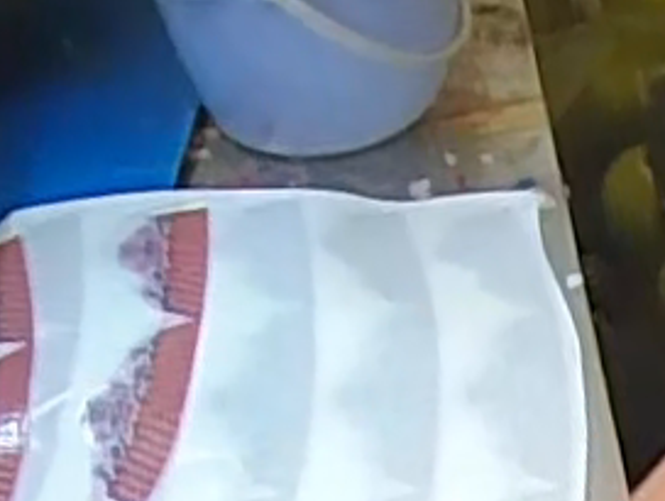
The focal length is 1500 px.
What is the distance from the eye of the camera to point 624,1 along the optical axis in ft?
4.495

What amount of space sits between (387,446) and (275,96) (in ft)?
0.586

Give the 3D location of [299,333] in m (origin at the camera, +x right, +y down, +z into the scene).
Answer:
(-0.012, 0.030, 0.548)

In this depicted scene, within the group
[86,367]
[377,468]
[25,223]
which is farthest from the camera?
[25,223]

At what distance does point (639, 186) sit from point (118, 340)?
76.4 centimetres

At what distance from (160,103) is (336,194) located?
0.424 ft

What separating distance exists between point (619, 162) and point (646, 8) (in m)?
0.203

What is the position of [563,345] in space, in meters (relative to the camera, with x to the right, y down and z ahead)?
(0.080, 0.033, 0.523)

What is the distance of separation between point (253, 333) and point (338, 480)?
7.9cm

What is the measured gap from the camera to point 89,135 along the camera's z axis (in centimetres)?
68.2

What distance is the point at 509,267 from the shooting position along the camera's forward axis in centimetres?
56.9

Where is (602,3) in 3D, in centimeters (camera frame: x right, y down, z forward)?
(25.6, -23.4, 140.8)

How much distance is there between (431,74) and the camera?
62.7 cm

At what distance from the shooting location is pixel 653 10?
1375 mm

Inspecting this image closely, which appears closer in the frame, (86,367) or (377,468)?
(377,468)

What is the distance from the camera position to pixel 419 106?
25.09 inches

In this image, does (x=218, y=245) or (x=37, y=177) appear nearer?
(x=218, y=245)

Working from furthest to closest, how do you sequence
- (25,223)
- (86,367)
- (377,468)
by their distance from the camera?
(25,223) → (86,367) → (377,468)

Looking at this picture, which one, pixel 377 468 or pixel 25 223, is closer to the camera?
pixel 377 468

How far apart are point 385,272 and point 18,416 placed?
0.474 feet

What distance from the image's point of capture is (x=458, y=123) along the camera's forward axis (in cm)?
64.7

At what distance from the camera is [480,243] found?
1.917 ft

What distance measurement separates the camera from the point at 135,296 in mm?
563
